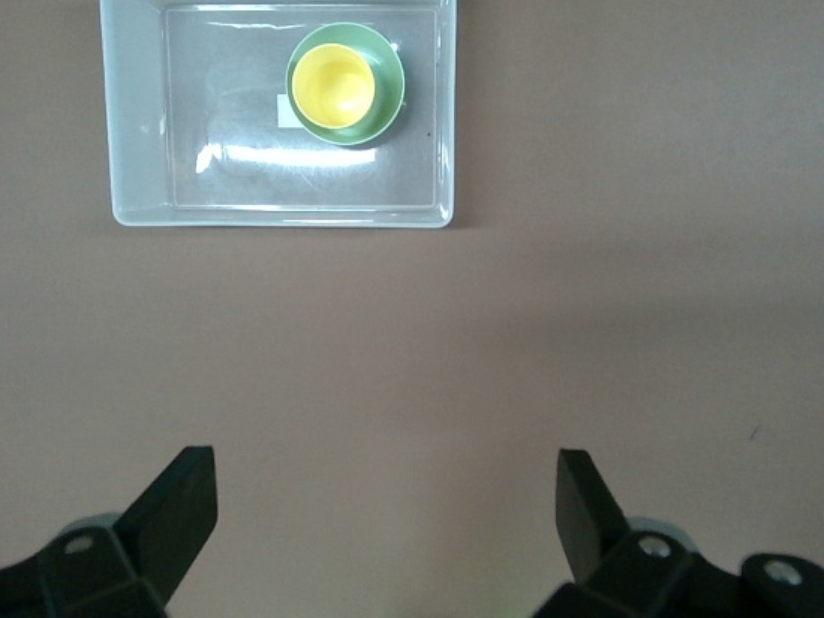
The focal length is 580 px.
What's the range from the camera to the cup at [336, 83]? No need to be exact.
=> 556 mm
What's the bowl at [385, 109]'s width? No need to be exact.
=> 117 mm
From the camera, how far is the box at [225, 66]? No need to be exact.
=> 621 mm
